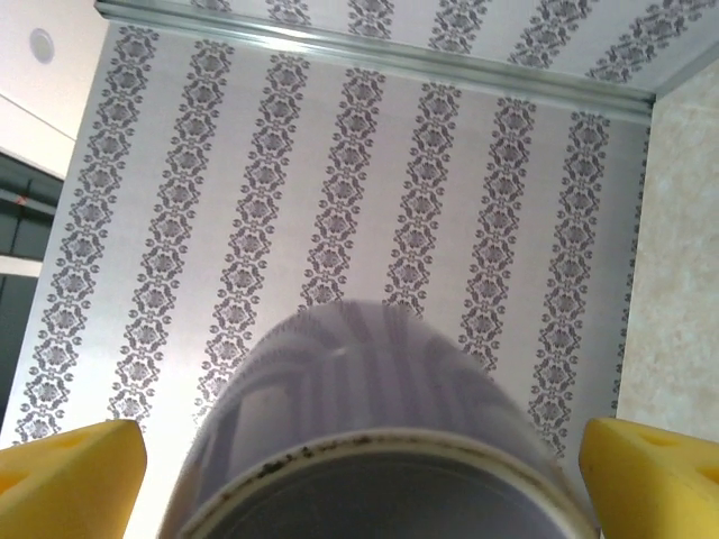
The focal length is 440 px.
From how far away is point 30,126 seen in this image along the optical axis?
2.00 m

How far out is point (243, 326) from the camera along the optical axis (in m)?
0.72

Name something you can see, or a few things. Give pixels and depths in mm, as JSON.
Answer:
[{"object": "patterned wall", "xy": [338, 168], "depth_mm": 750}]

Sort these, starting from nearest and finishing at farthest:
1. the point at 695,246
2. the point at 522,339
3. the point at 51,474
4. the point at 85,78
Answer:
the point at 51,474, the point at 695,246, the point at 522,339, the point at 85,78

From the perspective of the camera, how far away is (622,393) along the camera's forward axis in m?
0.65

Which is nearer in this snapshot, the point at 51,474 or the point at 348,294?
the point at 51,474

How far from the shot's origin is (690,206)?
0.58m

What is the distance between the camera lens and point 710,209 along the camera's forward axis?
1.780ft

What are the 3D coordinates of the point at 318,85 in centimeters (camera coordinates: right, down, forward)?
(-7.1, -32.6, 76.1)

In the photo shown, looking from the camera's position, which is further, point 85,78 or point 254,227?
point 85,78

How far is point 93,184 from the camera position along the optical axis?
735 mm

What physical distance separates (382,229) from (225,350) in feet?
1.07

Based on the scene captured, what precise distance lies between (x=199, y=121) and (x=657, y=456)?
2.648 feet

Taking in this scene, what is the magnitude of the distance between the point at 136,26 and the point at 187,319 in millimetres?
520

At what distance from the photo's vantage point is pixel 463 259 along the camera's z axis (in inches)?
29.16

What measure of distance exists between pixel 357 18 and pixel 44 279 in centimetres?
66.1

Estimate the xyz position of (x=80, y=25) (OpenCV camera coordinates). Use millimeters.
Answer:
(-1248, -1113, 1953)

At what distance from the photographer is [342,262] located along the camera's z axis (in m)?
0.74
